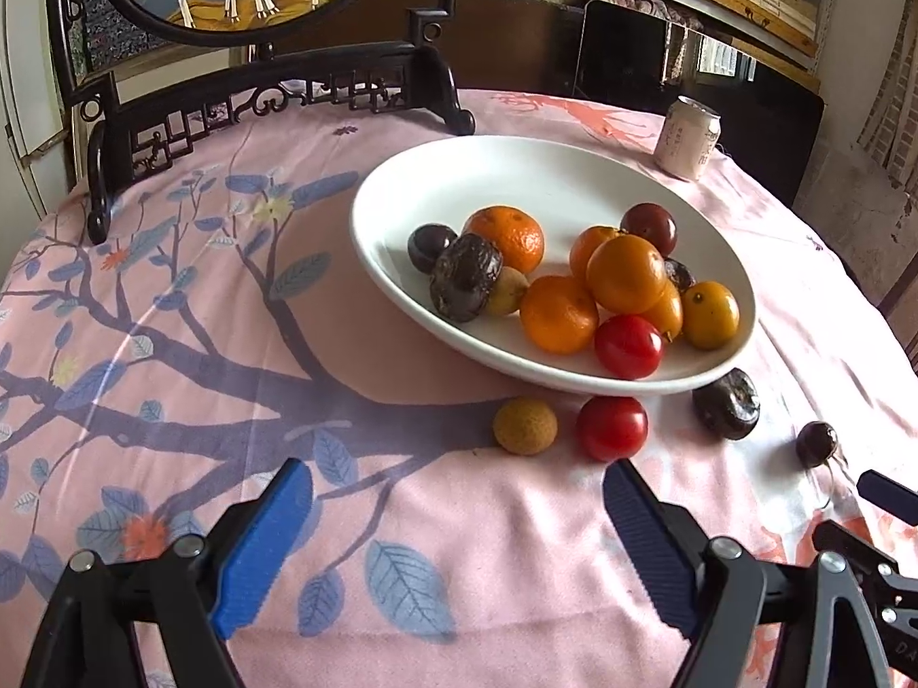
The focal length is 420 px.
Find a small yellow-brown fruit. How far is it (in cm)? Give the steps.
Location: (525, 424)
Opposite edges: (492, 426), (557, 426)
Apparent span = 557 − 492 = 65 px
Real span ≈ 2.6 cm
Distance = focal length × real span / apparent span = 420 × 2.6 / 65 = 16.8 cm
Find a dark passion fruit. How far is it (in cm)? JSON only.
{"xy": [469, 267], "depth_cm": 18.1}
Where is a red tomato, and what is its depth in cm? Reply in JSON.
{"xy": [612, 424], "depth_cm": 16.1}
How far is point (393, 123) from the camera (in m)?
0.40
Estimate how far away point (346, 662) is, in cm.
11.1
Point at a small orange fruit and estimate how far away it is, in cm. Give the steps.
Location: (559, 314)
Opposite edges: (559, 276), (559, 354)
Apparent span = 354 − 276 = 78 px
Real span ≈ 3.5 cm
Distance = focal length × real span / apparent span = 420 × 3.5 / 78 = 18.8 cm
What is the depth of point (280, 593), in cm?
12.4
